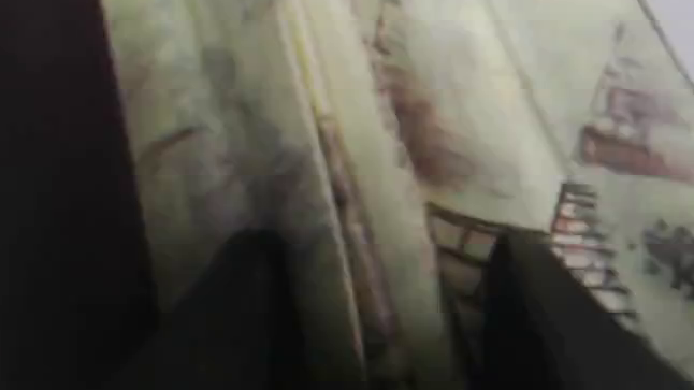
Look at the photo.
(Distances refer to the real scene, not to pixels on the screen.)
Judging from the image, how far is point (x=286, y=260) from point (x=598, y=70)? 0.05 m
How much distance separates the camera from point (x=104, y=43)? 0.13 m
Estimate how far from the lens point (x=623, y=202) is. 0.13 m
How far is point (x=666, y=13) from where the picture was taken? 0.13 m
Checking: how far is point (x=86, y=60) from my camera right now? 0.13 m
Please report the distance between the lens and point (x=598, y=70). 0.13 m
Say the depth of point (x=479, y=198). 0.13 m
